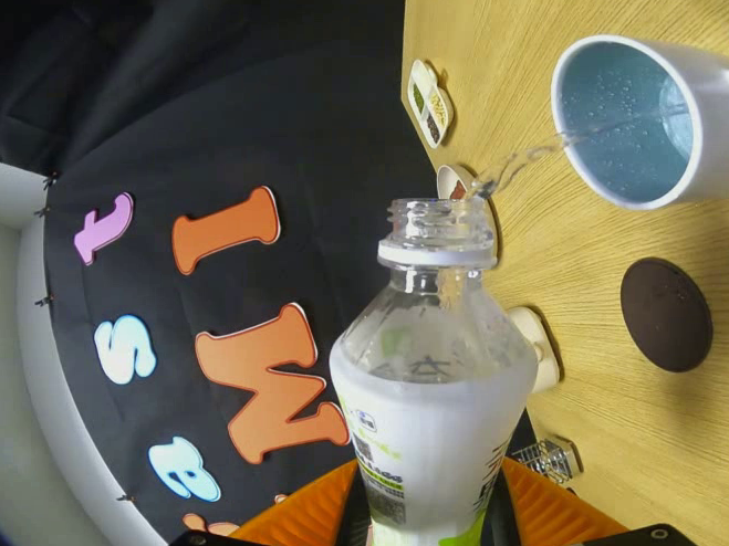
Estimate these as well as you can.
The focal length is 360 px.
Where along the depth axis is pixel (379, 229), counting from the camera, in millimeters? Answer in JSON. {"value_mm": 770}
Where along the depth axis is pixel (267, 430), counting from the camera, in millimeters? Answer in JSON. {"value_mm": 720}
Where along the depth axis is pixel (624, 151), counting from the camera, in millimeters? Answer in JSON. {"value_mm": 121}
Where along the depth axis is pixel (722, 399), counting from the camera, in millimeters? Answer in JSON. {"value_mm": 140}
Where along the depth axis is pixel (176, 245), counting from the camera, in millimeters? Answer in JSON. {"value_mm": 828}
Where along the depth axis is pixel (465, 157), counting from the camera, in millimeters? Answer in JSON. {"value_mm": 494}
